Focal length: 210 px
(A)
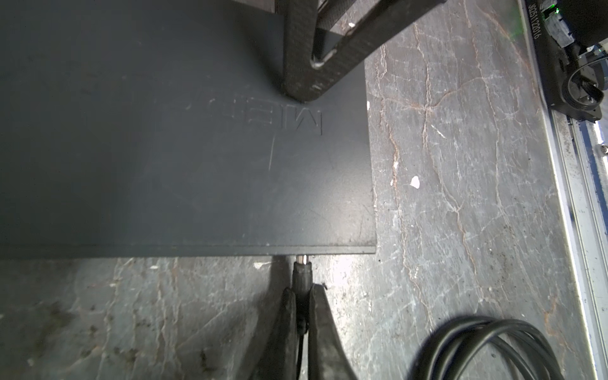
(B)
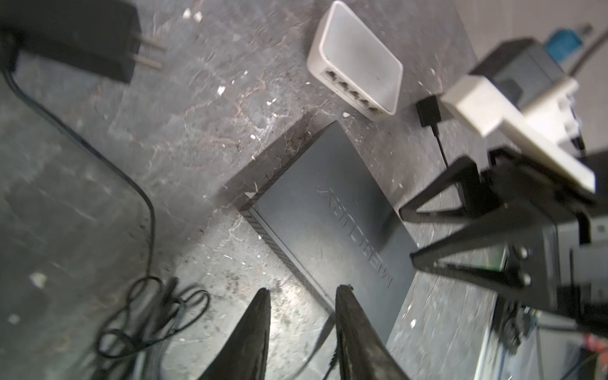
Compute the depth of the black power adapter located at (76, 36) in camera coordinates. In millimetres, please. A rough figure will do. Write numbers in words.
One hundred one millimetres.
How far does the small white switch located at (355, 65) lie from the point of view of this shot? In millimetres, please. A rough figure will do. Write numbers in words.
Two hundred four millimetres.
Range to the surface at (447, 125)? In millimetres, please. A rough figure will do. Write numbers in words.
Three hundred twenty-nine millimetres.
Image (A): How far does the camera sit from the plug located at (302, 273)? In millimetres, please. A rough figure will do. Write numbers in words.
Eighty-nine millimetres.
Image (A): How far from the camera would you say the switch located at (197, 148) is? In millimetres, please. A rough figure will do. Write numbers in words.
Eighty-one millimetres.
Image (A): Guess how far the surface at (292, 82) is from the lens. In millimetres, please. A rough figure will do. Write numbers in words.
Ninety-one millimetres.
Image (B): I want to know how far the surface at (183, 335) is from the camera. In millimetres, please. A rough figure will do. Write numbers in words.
One hundred twenty-nine millimetres.
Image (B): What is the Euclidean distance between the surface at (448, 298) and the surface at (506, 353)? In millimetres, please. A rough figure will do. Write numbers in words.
One hundred seventy-eight millimetres.
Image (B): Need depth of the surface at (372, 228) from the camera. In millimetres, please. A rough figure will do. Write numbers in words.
One hundred eighty-seven millimetres.
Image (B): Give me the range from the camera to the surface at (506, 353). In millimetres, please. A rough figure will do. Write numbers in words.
Three hundred thirty-two millimetres.
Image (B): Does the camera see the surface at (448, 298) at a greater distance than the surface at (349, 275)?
Yes.
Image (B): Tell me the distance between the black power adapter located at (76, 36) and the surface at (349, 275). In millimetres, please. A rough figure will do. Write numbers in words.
Two hundred eight millimetres.
